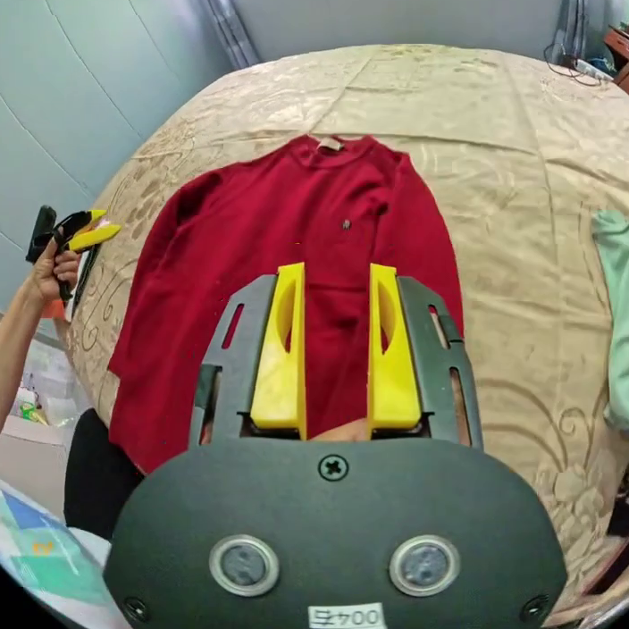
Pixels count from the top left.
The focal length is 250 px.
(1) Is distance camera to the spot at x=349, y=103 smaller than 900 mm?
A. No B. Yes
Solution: B.
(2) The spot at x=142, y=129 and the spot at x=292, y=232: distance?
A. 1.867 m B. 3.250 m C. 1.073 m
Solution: A.
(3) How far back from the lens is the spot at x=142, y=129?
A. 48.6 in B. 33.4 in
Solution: A.
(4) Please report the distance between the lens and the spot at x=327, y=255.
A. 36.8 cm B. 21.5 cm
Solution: A.
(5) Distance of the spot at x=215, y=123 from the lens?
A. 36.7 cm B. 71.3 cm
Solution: B.
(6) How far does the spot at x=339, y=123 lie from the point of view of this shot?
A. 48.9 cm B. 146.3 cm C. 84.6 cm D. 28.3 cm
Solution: A.
